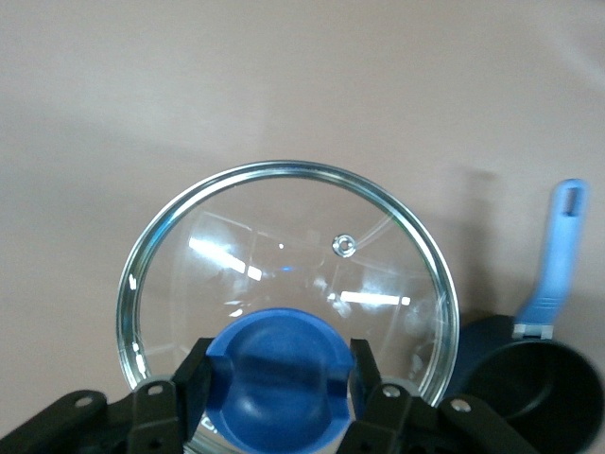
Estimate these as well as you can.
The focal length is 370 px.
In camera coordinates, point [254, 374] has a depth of 14.1 centimeters.
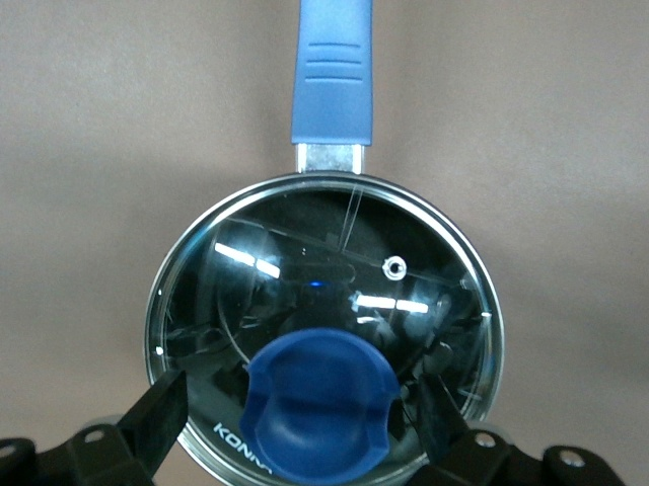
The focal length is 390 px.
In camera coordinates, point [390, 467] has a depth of 20.3 centimeters.
